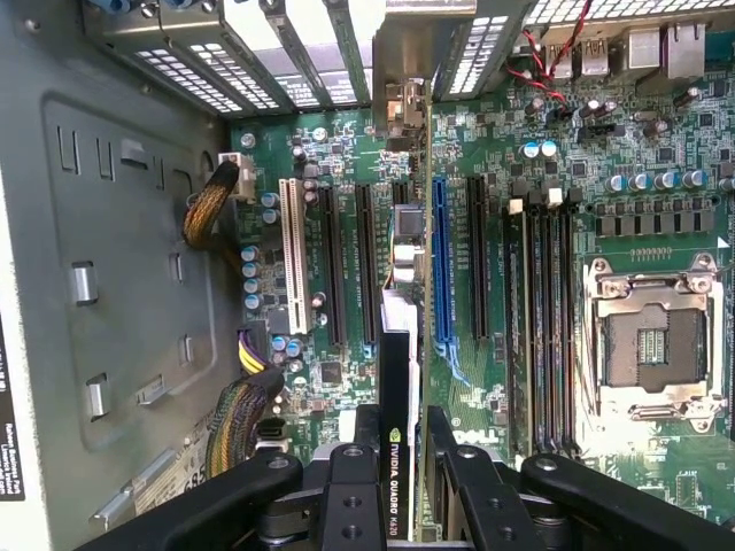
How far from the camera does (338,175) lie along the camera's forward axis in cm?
25.3

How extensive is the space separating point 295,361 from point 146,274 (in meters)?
0.108

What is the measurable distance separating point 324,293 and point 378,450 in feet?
0.469

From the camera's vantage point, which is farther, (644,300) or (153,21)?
(644,300)

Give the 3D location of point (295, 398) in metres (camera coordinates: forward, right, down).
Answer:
(0.269, -0.043, 0.070)

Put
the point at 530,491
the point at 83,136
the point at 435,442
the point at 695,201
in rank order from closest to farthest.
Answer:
the point at 530,491 < the point at 435,442 < the point at 83,136 < the point at 695,201

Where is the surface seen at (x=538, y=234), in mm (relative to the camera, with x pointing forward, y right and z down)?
(248, 93, -25)

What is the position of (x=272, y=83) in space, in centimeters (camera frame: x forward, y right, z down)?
(20.6, -4.4, -9.0)

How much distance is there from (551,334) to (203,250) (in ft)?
0.631

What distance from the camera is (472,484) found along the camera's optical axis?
9.7cm

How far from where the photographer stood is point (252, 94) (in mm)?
218

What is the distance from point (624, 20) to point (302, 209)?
17.8 centimetres

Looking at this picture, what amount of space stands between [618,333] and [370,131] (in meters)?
0.178

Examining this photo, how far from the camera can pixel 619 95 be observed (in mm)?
239

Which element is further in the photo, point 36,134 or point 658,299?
point 658,299

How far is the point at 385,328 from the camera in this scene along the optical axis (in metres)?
0.147

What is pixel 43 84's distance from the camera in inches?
5.23

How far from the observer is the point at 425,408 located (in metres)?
0.152

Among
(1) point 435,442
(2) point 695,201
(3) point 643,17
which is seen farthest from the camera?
(2) point 695,201

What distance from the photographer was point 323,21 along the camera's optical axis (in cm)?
15.2

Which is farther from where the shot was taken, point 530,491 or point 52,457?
point 52,457

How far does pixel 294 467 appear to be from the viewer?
106mm
